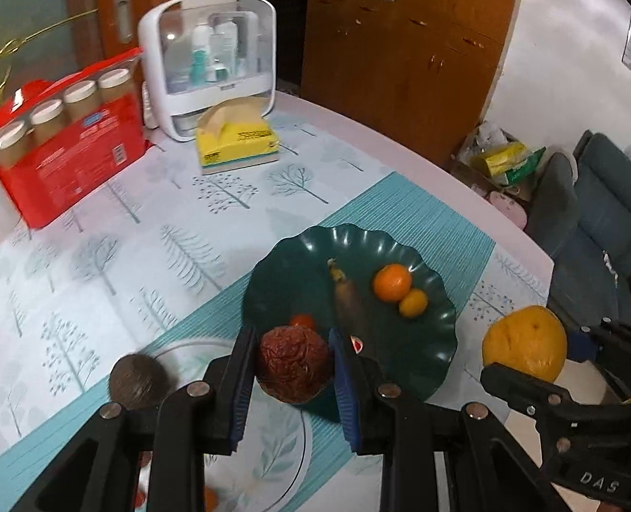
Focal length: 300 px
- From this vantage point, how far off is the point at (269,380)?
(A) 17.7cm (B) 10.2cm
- (B) 10.2cm
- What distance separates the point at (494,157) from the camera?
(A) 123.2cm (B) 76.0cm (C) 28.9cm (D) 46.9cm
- (A) 123.2cm
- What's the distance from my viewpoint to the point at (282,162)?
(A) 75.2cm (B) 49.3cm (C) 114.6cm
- (B) 49.3cm
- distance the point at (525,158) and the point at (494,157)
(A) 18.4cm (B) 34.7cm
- (A) 18.4cm
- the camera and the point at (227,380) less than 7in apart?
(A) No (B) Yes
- (B) Yes
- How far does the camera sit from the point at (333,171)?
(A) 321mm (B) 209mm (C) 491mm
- (C) 491mm
